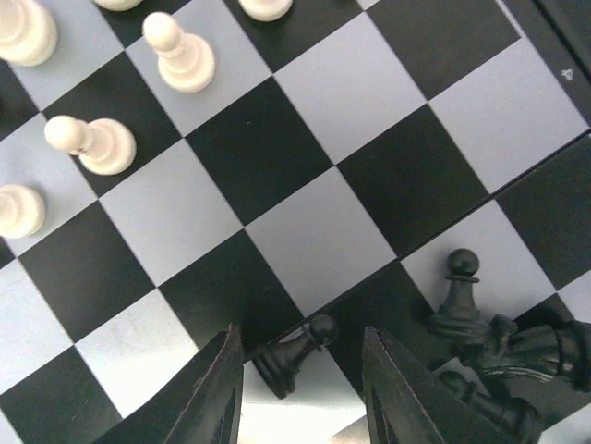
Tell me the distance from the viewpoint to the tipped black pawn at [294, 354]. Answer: 0.097 meters
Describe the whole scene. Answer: A black and white checkered board is seen from above at an angle, with cream-white chess pieces standing toward the upper left. Several black chess pieces lie in a jumble at the lower right, and another black piece lies on its side near the bottom between two dark gripper fingers.
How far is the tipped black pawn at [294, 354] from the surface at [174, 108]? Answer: 0.077 meters
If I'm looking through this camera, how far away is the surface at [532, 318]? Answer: 0.101 meters
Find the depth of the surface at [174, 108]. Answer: 0.105 meters
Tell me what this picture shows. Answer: A gripper's two dark fingers reach toward a toppled black chess piece on a checkered board that also holds white pieces and other black ones.
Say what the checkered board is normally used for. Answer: Playing chess
